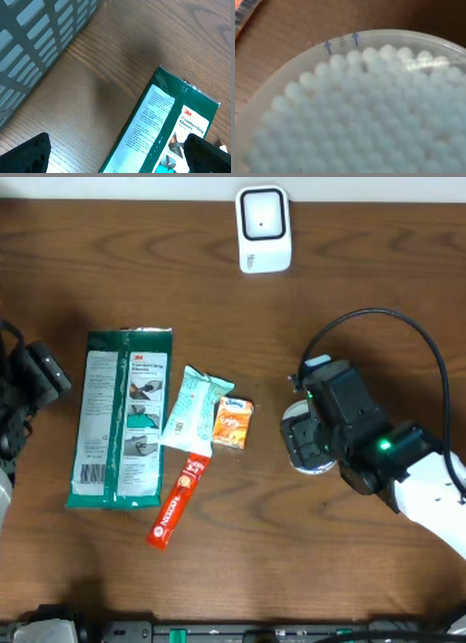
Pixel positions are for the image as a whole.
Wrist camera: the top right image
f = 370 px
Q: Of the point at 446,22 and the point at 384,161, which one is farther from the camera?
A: point at 446,22
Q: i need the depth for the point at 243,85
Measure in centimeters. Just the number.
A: 20.3
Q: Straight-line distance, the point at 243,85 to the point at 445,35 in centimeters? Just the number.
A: 11.0
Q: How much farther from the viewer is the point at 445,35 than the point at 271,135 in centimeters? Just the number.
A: 10.2
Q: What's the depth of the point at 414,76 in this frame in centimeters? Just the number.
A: 8.7
